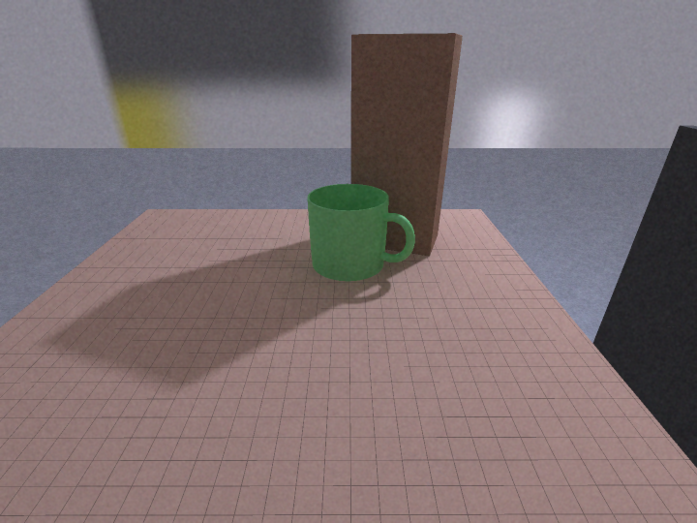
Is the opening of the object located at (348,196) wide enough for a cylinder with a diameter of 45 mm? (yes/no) Yes.
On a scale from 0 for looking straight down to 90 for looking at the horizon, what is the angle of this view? 61°.
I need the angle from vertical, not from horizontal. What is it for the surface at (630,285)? 0°.
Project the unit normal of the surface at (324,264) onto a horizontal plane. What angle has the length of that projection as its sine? 88°.
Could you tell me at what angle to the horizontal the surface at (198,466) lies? 0°.
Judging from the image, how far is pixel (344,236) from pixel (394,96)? 170 mm.
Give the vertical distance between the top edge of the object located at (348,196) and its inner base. 86 mm.
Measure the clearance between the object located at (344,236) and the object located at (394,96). 4 mm.
